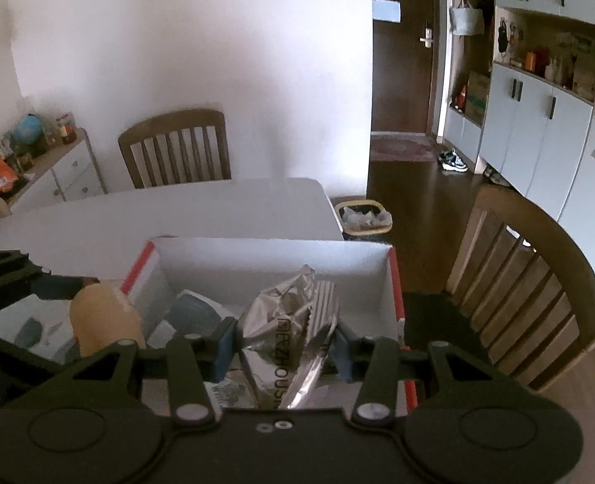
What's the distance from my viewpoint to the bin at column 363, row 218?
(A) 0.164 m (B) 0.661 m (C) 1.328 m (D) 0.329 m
C
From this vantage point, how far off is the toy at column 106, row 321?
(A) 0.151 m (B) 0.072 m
A
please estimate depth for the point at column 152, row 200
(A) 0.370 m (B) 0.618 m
B
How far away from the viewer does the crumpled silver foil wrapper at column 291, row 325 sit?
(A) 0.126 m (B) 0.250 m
A
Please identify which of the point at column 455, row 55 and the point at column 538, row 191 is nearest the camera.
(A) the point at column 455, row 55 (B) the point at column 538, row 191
B
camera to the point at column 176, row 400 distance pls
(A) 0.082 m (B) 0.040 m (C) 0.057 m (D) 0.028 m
C
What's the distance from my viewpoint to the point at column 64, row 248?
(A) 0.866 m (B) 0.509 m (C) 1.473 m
B
